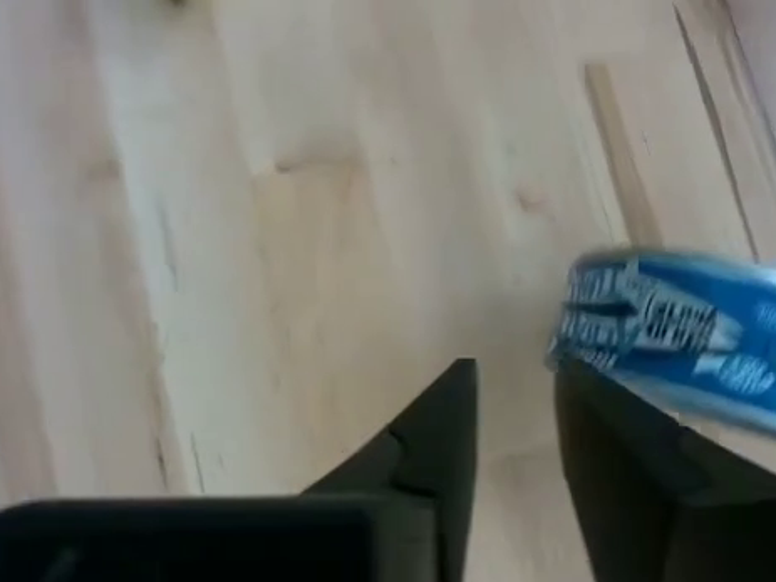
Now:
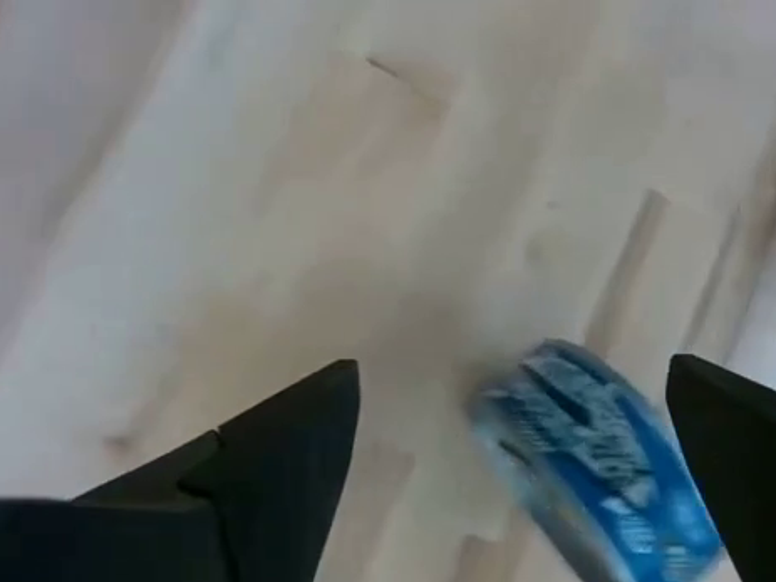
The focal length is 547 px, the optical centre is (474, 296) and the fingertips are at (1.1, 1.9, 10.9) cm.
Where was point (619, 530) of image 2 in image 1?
[727, 384]
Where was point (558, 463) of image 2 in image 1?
[633, 365]
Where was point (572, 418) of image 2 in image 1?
[616, 317]
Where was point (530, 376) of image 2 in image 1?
[568, 309]
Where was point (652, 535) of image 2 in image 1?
[763, 365]
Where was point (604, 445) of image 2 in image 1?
[656, 320]
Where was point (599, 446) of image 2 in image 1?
[653, 325]
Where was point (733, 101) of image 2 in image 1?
out of view
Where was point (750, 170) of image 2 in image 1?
out of view
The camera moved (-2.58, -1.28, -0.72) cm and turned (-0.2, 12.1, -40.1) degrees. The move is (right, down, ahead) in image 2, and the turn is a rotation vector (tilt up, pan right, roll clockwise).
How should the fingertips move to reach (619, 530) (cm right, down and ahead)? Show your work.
Same point in image 1: (727, 384)
Lens distortion: small
With the camera's turn undone = (727, 384) rotated by (0.2, -12.1, 40.1) degrees = (500, 474)
Shift in x = 500 − 619 = -119 px
Pixels from centre = 500 − 474 = 26 px
Depth = (focal length × move right − pixels from centre × move ahead) / shift = (547 × (-2.58) − 26 × (-0.72)) / (-119) = (-1411.26 − (-18.72)) / (-119) = -1392.54 / (-119) = 11.7 cm
Right of the camera = (x − centre x) × depth / focal length = (619 − 474) × 11.7 / 547 = 3.1 cm
Down from the camera = (y − centre y) × depth / focal length = (530 − 296) × 11.7 / 547 = 5.0 cm
Offset = (right, down, depth) − fingertips = (3.1, 5.0, 11.7) − (1.1, 1.9, 10.9) = (2.0, 3.1, 0.8) cm
Is that point where the fingertips would close? no
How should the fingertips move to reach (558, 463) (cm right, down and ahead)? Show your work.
Same point in image 1: (633, 365)
Lens distortion: small
With the camera's turn undone = (633, 365) rotated by (0.2, -12.1, 40.1) degrees = (444, 407)
Shift in x = 444 − 558 = -114 px
Pixels from centre = 444 − 474 = -30 px
Depth = (focal length × move right − pixels from centre × move ahead) / shift = (547 × (-2.58) − (-30) × (-0.72)) / (-114) = (-1411.26 − 21.6) / (-114) = -1432.86 / (-114) = 12.6 cm
Right of the camera = (x − centre x) × depth / focal length = (558 − 474) × 12.6 / 547 = 1.9 cm
Down from the camera = (y − centre y) × depth / focal length = (463 − 296) × 12.6 / 547 = 3.8 cm
Offset = (right, down, depth) − fingertips = (1.9, 3.8, 12.6) − (1.1, 1.9, 10.9) = (0.8, 1.9, 1.7) cm
Is that point where the fingertips would close? no
